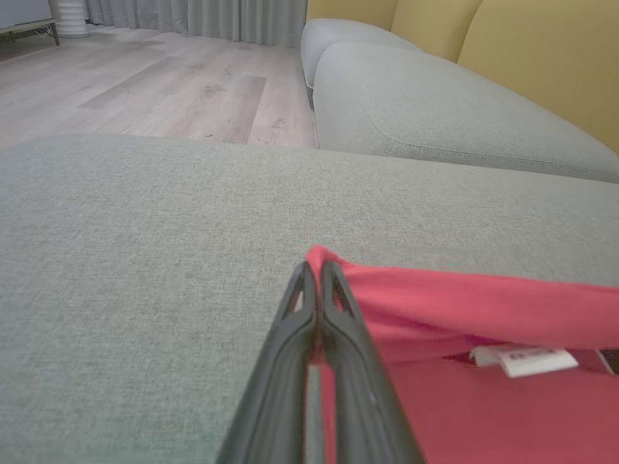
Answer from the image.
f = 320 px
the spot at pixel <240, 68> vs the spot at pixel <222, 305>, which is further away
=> spot at pixel <240, 68>
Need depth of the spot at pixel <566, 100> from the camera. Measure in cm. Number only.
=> 81.1
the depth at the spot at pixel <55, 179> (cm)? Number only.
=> 24.3
